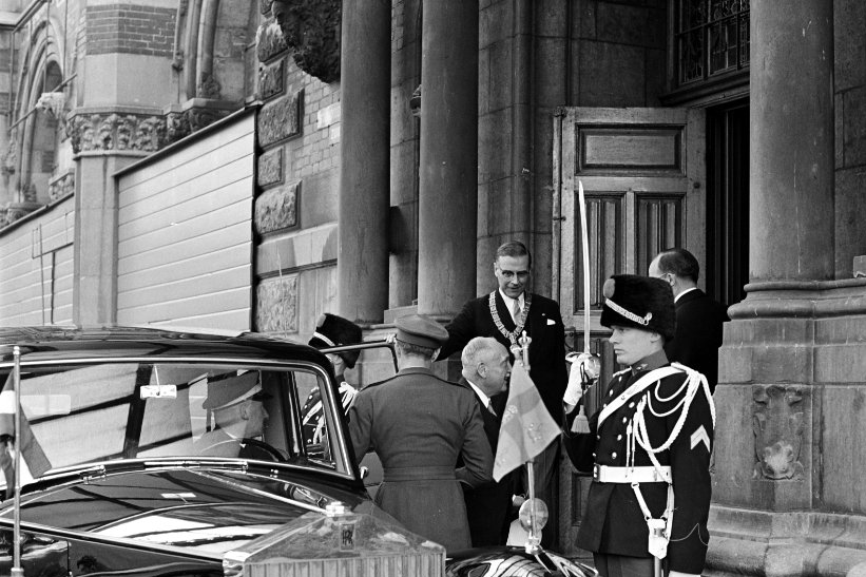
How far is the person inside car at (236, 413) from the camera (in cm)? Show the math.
Edge pixels: (231, 372), (231, 457)
Real size ≈ 32.4 cm
Size in pixels = 457 - 372 = 85 px
Focal length ≈ 1450 px
Distance from the camera = focal length · real size / size in pixels = 1450 · 32.4 / 85 = 552.7 cm
